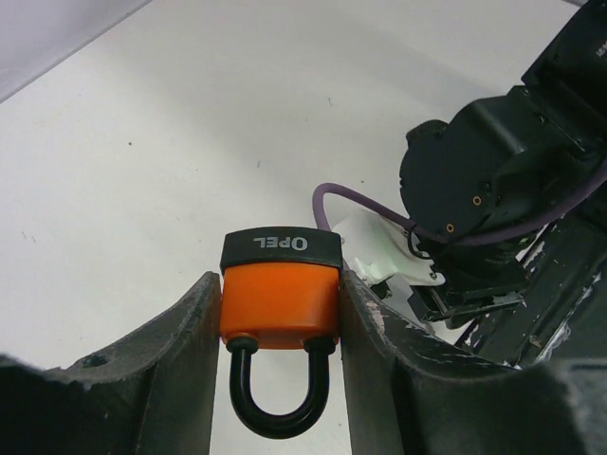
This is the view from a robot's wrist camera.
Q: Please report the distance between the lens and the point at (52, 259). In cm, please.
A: It's about 48.2 cm away.
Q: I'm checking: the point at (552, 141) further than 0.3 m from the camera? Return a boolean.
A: false
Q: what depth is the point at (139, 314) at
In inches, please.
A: The point at (139, 314) sits about 17.5 in away.
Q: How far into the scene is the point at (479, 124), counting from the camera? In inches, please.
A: About 7.4 in.
